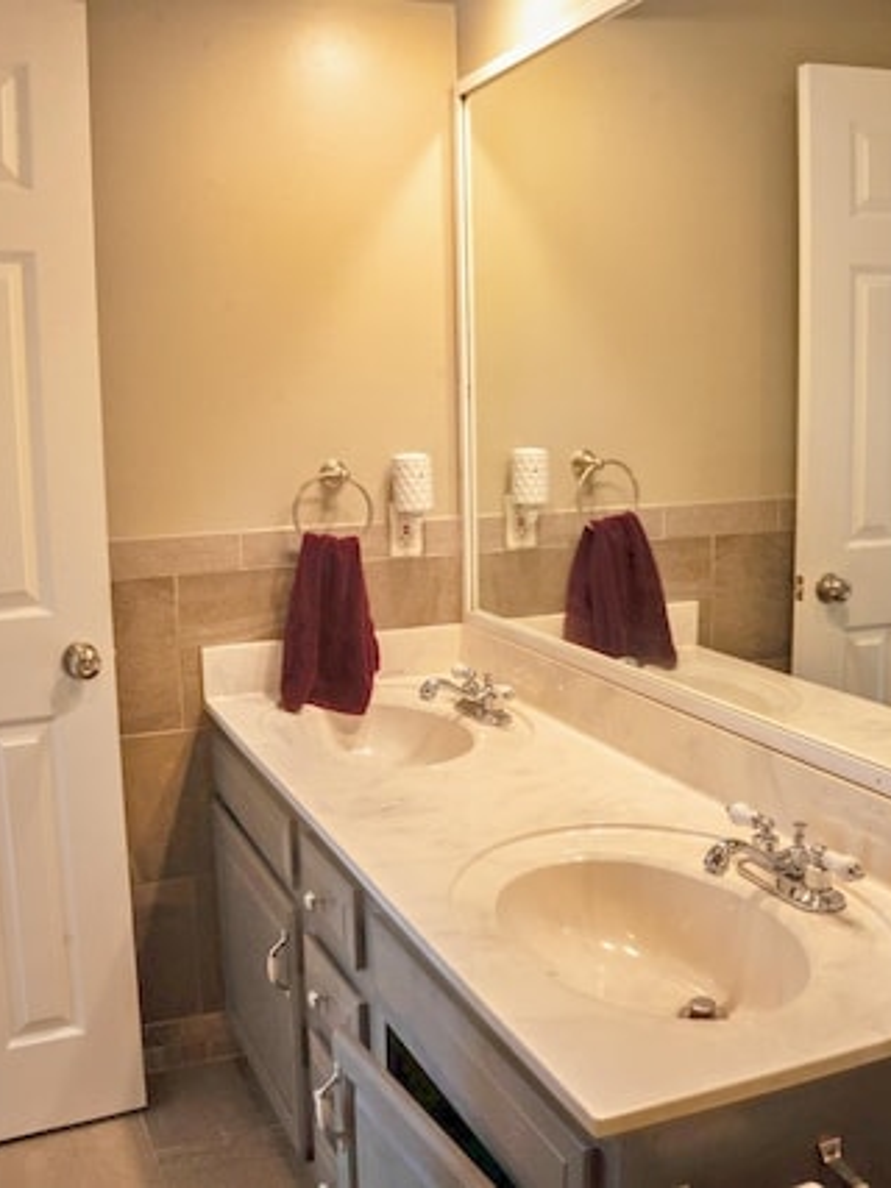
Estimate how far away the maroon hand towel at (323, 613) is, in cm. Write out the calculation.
Edges: (334, 534), (327, 710)
Physical size ≈ 34.2 cm
Size in the image = √((334 - 327)² + (710 - 534)²) = 176 px
Focal length ≈ 1230 px
Distance = focal length × physical size / size in the image = 1230 × 34.2 / 176 = 239.0 cm
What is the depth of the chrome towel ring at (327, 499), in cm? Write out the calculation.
Edges: (290, 503), (375, 504)
Physical size ≈ 16.9 cm
Size in the image = √((375 - 290)² + (504 - 503)²) = 85 px
Distance = focal length × physical size / size in the image = 1230 × 16.9 / 85 = 244.6 cm
